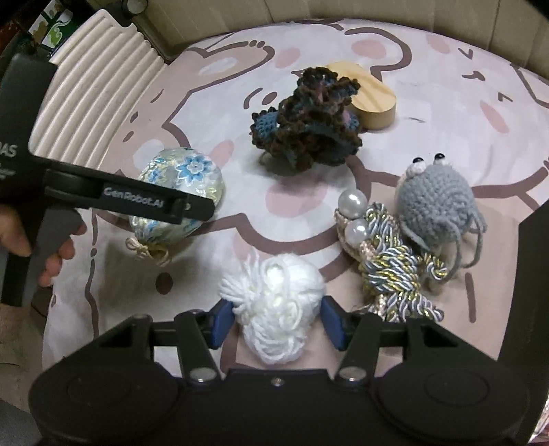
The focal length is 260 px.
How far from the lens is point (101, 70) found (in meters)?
0.274

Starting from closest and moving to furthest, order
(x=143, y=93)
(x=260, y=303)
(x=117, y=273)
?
1. (x=260, y=303)
2. (x=117, y=273)
3. (x=143, y=93)

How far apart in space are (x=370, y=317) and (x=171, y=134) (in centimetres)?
30.2

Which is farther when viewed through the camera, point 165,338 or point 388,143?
point 388,143

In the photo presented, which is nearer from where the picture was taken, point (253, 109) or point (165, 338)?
point (165, 338)

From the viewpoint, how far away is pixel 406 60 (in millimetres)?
223

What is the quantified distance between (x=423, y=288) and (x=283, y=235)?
0.110 m

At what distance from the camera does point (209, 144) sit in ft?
0.823

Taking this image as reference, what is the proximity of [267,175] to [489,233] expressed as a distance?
0.630 feet

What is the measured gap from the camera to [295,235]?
0.191 m

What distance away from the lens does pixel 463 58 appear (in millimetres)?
201

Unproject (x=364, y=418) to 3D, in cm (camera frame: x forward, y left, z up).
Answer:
(4.1, -1.7, -3.7)

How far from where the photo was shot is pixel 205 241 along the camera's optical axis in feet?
0.692

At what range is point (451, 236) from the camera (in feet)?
0.386

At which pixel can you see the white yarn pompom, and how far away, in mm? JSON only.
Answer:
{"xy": [275, 309], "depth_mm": 124}

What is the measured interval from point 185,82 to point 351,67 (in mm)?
255

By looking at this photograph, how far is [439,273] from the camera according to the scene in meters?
0.128

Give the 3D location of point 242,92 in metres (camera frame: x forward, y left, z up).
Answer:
(0.268, 0.046, 0.173)
